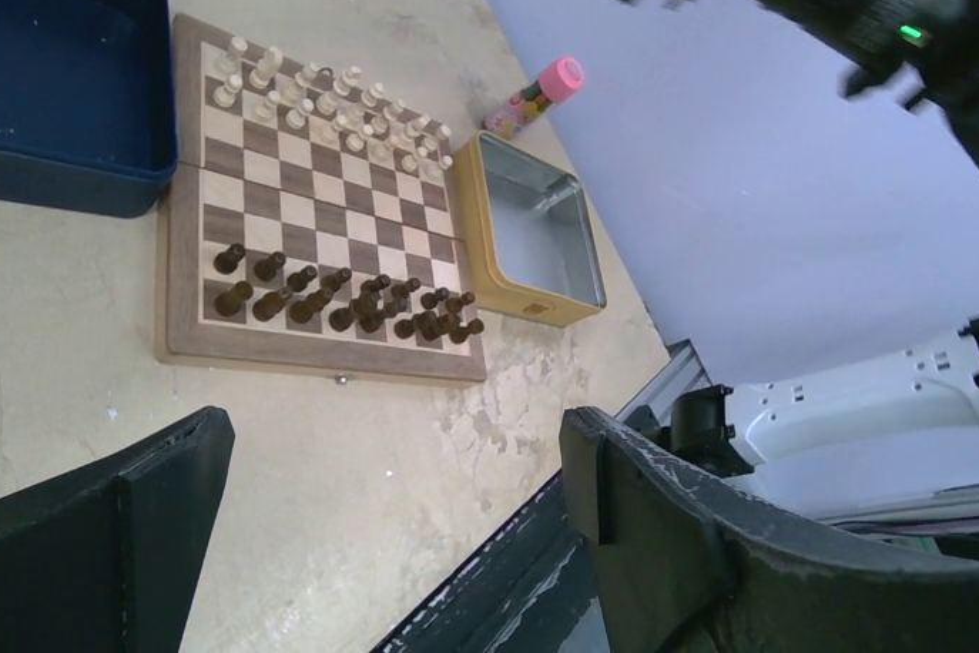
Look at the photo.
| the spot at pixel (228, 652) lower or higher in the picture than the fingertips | lower |
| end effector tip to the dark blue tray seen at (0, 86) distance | 41.5 centimeters |
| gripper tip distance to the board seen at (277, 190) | 38.1 centimeters |
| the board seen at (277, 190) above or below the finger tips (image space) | above |
